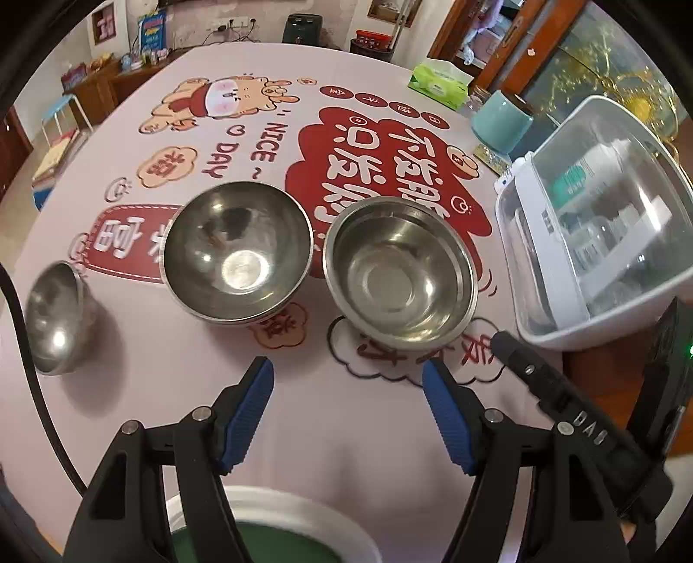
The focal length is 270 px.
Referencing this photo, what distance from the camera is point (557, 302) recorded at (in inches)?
8.68

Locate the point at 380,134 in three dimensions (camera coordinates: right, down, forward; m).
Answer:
(0.057, -0.256, 0.370)

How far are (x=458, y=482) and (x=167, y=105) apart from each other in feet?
2.343

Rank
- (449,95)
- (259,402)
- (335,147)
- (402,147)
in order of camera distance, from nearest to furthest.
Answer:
(259,402) < (335,147) < (402,147) < (449,95)

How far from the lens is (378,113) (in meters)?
0.396

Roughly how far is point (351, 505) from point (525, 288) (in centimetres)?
31.7

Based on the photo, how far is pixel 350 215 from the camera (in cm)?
23.4

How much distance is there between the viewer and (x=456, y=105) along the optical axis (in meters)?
0.469

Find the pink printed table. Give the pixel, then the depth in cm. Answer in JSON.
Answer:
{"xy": [347, 433], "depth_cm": 21.5}

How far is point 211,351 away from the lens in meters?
0.213

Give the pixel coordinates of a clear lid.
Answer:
(607, 243)

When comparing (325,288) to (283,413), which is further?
(325,288)

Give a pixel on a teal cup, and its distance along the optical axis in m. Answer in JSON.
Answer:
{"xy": [500, 126], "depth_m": 0.402}

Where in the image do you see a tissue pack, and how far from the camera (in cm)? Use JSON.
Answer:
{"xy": [440, 85], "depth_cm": 43.9}

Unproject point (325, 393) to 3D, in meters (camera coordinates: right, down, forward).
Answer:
(-0.018, 0.088, 0.224)

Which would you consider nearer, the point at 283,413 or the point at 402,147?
the point at 283,413

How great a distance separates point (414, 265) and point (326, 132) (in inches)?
9.52

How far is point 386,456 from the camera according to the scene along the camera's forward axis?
213 mm

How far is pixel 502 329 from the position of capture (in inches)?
11.48

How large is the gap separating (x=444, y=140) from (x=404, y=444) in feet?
1.599

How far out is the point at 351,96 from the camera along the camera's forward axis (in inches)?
15.84
